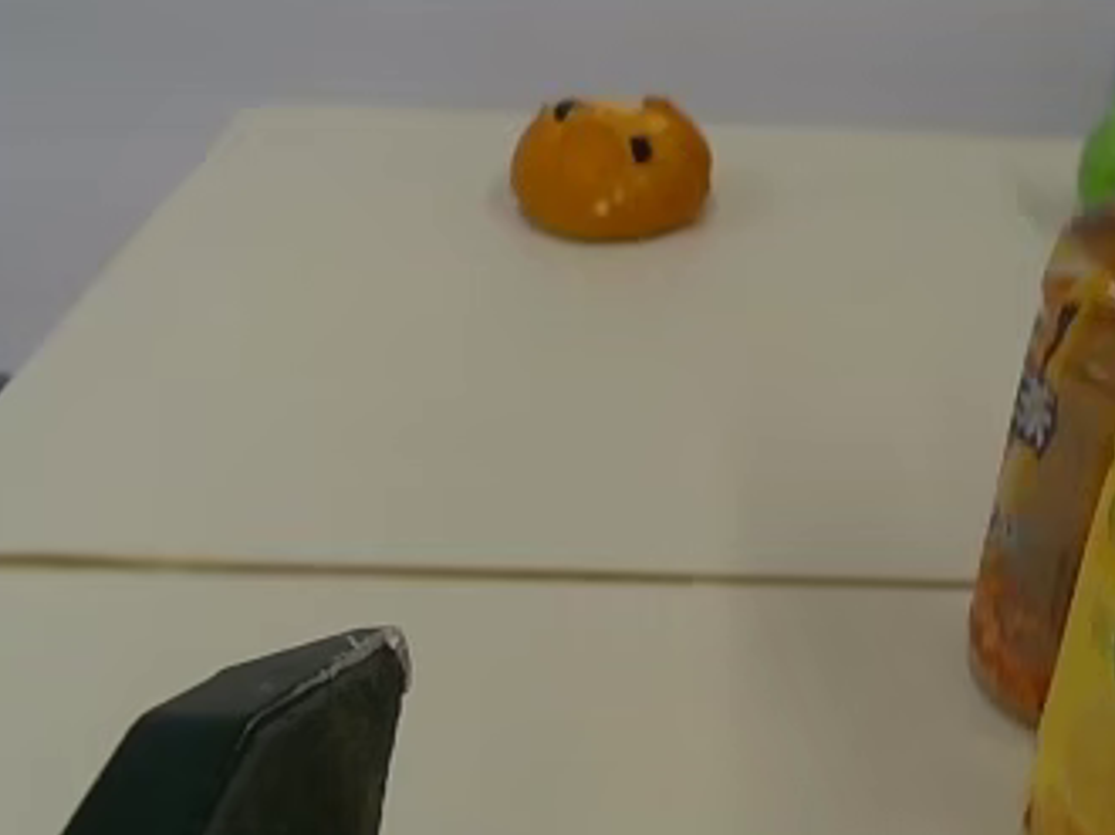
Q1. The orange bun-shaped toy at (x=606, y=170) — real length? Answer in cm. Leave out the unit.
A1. 8

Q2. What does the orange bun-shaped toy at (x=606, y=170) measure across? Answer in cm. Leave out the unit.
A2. 6

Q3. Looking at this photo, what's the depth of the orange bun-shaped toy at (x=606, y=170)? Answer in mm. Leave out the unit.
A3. 529

